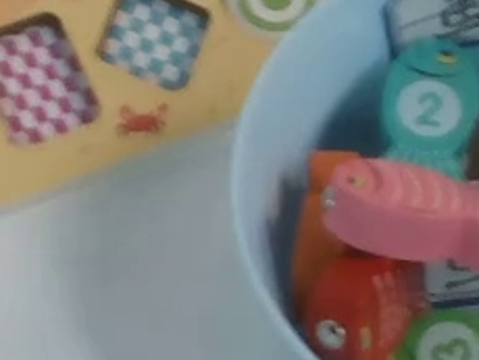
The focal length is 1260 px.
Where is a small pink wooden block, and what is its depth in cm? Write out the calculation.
Pixel: (398, 211)
Endpoints: (408, 259), (428, 170)
Size in the image = sqrt((428 - 408)**2 + (259 - 170)**2) = 91 px
Real size ~ 2.1 cm
Depth = focal length * real size / size in the image = 1260 * 2.1 / 91 = 29.1 cm
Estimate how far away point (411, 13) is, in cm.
29.4
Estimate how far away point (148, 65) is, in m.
0.315
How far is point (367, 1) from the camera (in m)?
0.285
